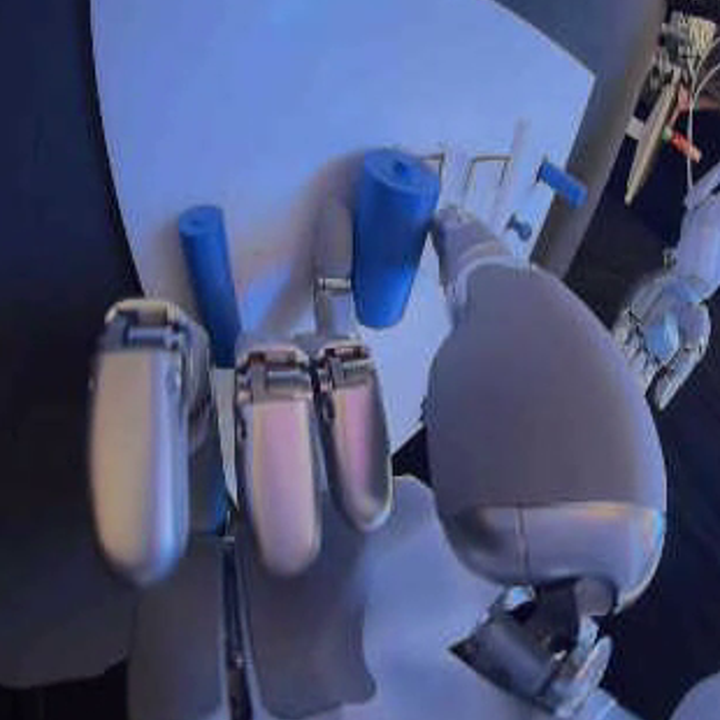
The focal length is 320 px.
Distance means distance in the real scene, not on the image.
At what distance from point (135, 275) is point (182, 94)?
4.9 cm

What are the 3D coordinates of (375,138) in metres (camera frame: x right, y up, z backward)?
(0.005, 0.073, -0.115)

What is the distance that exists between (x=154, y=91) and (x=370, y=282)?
98 millimetres

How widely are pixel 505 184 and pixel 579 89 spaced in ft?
0.46

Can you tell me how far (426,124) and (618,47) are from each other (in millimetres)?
357

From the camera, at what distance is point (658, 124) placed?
77.0 centimetres

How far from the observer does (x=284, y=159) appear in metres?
0.10

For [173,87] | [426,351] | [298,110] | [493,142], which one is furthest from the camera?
[426,351]

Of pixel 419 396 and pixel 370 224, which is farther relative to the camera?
pixel 419 396

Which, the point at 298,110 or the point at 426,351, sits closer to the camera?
the point at 298,110

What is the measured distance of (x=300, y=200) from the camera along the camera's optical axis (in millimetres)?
111

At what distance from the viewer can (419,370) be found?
0.916ft

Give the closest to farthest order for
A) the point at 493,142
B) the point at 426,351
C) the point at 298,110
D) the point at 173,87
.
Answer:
the point at 173,87 < the point at 298,110 < the point at 493,142 < the point at 426,351

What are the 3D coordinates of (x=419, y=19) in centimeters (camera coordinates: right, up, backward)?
(2.1, 10.8, -9.1)

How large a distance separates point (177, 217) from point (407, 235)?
0.08 m

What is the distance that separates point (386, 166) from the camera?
0.11 meters

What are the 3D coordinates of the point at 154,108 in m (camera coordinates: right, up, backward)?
(-0.058, 0.052, -0.063)

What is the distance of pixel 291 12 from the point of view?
2.68 inches

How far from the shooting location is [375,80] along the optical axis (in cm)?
9.8

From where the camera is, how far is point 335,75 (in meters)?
0.09

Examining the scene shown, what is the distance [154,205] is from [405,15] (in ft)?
0.35

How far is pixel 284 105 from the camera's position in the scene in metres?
0.09

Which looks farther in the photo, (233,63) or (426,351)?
(426,351)
